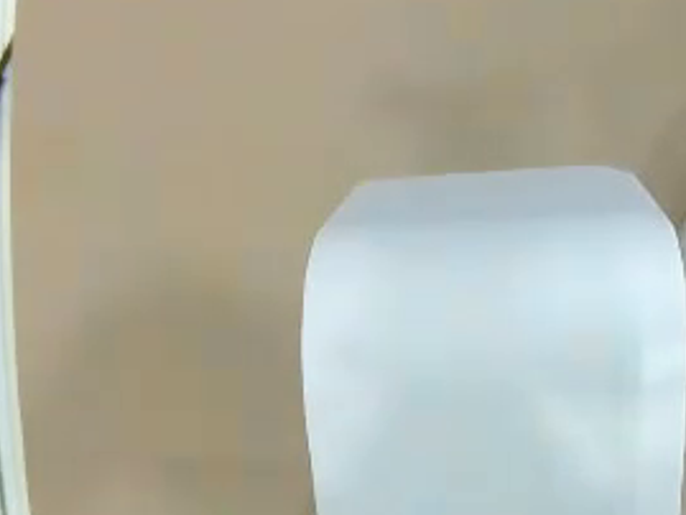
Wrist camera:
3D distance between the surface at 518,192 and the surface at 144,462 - 19 inches.
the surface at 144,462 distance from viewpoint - 22 inches.
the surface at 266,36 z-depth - 19 inches.
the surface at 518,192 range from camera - 5 inches.
